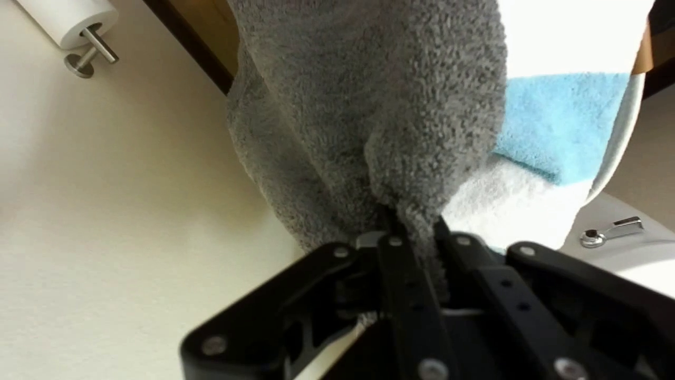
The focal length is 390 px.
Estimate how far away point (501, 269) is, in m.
0.106
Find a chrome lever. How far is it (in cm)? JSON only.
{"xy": [624, 227], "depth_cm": 51.0}
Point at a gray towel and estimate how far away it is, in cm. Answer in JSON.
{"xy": [366, 95], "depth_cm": 15.5}
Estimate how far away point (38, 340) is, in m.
0.494
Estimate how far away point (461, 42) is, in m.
0.136
